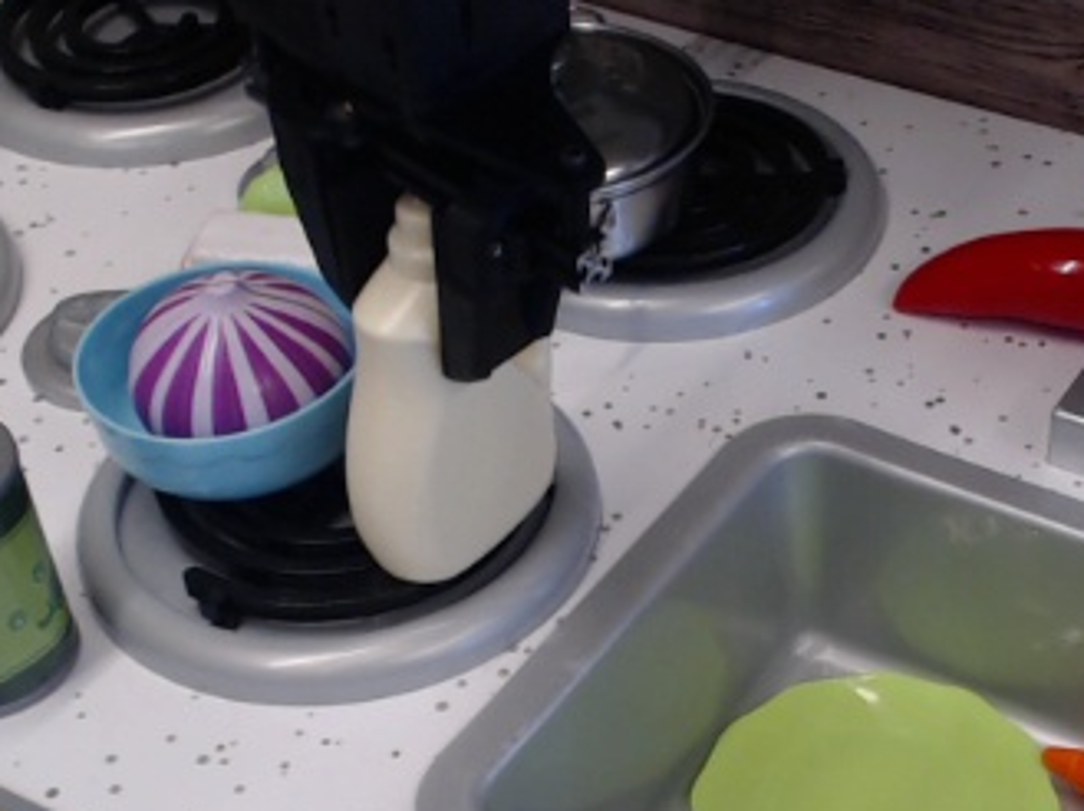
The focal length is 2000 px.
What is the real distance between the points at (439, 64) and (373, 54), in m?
0.013
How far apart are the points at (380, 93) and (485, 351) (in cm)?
6.0
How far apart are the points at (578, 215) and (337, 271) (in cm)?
8.7
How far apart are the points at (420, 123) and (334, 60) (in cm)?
2.4
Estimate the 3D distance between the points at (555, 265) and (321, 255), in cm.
7.5
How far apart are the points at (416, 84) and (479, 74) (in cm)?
1.7
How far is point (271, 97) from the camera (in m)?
0.423
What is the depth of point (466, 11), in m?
0.390
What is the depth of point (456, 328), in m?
0.434
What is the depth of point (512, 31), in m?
0.405
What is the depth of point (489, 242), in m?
0.405
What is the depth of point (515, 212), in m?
0.406
